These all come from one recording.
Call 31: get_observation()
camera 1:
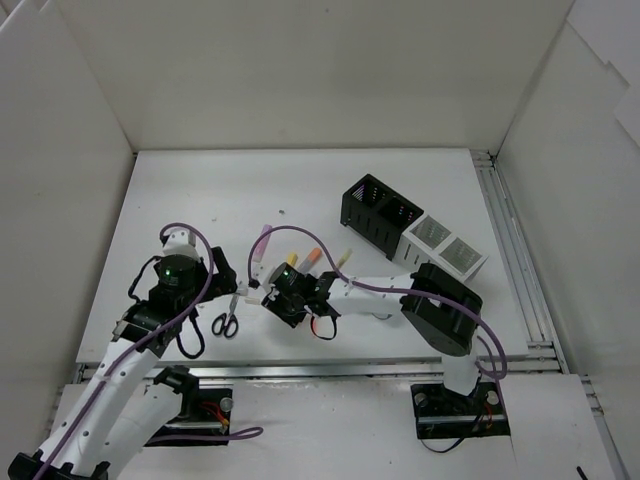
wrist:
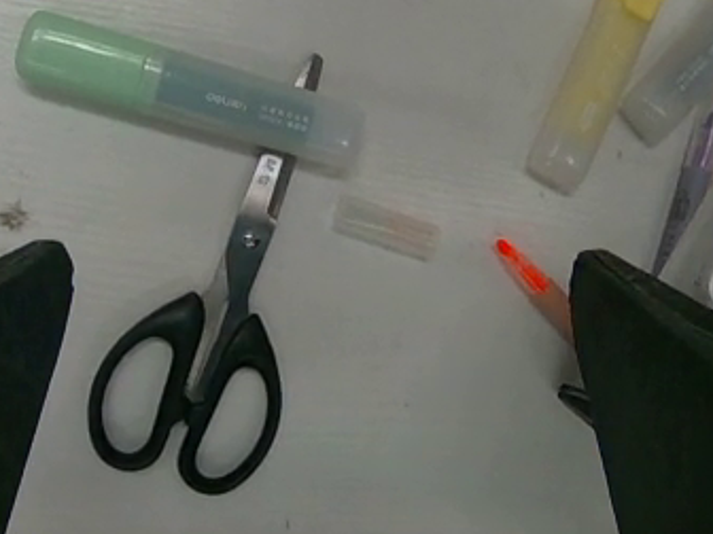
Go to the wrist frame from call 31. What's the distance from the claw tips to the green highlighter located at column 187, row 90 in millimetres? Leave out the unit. 141
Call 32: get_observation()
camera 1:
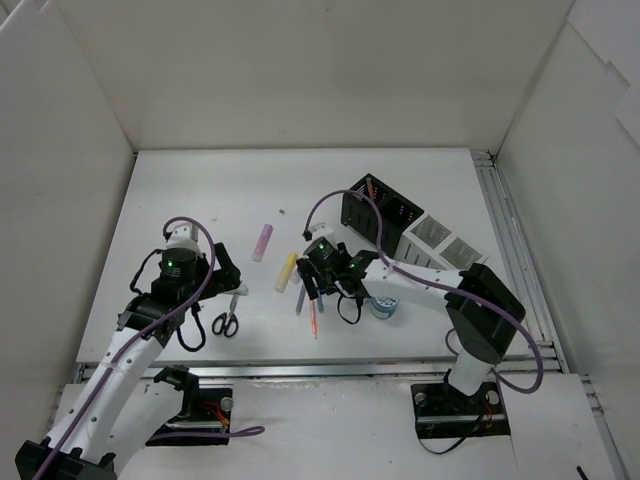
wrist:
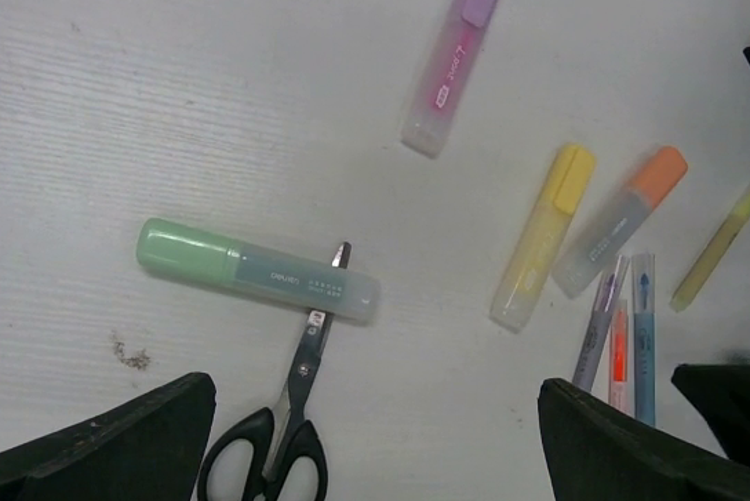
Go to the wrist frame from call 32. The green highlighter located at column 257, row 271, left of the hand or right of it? left
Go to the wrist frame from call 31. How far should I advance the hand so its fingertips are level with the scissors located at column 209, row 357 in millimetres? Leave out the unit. 48
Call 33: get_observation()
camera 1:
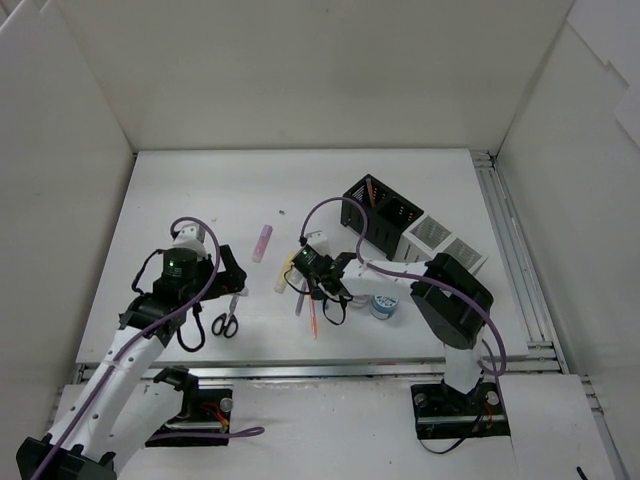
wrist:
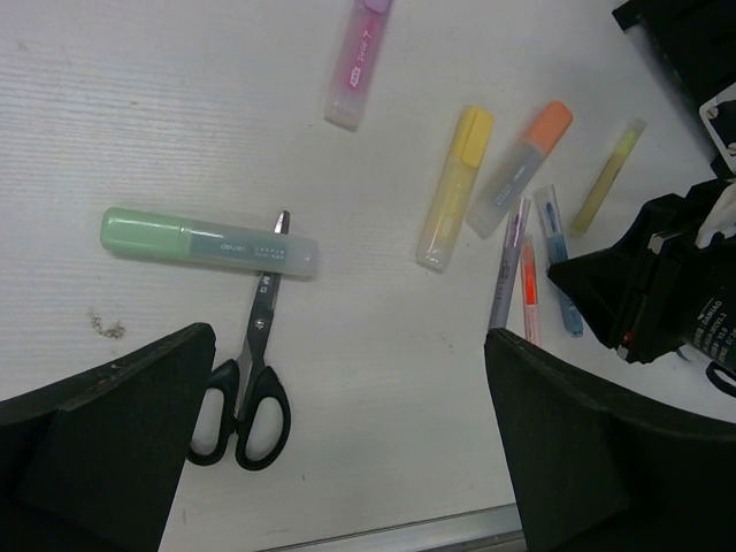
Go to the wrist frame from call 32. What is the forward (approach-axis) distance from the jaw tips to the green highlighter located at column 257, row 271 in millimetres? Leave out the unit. 102
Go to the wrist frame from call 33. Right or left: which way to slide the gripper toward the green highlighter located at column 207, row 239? left
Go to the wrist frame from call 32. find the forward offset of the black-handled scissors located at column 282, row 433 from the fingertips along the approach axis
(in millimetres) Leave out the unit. 50
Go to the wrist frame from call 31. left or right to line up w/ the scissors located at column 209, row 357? left
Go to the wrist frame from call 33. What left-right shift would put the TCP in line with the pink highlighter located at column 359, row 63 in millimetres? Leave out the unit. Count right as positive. 2
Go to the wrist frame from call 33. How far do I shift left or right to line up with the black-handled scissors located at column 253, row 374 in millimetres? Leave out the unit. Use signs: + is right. -60
